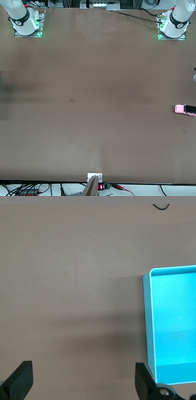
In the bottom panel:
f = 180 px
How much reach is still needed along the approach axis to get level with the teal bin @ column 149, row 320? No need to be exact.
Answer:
Around 340 millimeters
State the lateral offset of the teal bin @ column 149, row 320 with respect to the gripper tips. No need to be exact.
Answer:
165 millimeters to the right
